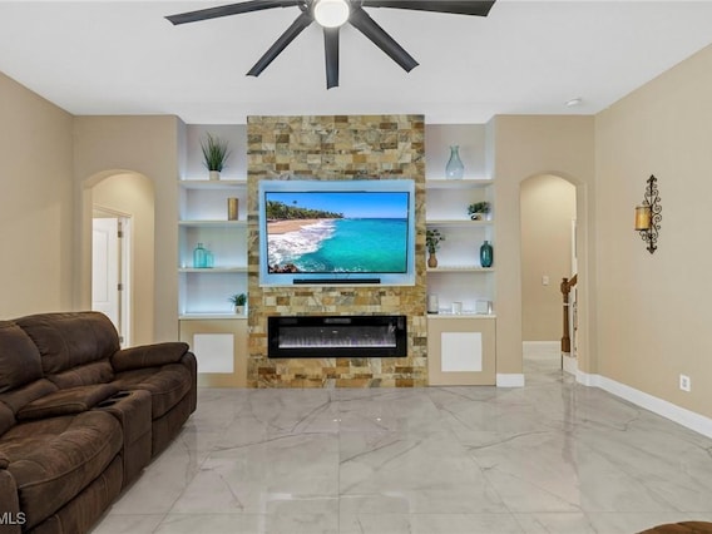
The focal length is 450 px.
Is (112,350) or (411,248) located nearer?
(112,350)

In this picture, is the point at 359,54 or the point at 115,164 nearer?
the point at 359,54

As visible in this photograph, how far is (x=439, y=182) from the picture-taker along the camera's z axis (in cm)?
504

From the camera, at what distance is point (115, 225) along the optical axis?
5952 millimetres

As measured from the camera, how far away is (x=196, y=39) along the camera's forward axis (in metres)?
3.32

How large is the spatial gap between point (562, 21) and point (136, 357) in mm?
4037

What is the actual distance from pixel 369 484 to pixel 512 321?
2.95 meters

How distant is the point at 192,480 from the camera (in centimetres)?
270

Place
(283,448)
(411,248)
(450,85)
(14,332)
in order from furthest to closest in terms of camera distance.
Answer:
(411,248), (450,85), (283,448), (14,332)

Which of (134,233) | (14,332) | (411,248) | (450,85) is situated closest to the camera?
(14,332)

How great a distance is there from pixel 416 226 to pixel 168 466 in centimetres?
335

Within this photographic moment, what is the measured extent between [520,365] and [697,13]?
342cm

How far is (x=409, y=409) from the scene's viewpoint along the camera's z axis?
13.7ft

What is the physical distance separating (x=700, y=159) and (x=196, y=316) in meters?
4.85

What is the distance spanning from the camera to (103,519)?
2.25 metres

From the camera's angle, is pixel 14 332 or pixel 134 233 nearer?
pixel 14 332

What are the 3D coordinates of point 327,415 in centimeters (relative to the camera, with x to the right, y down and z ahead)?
(-25, 132, 397)

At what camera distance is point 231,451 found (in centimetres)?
313

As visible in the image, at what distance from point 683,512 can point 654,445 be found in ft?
3.32

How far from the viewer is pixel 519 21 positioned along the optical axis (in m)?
3.15

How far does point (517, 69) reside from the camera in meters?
3.90

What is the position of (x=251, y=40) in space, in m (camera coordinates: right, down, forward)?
(-0.79, -1.71, 3.37)

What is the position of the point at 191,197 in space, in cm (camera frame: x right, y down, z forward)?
(-197, -83, 529)
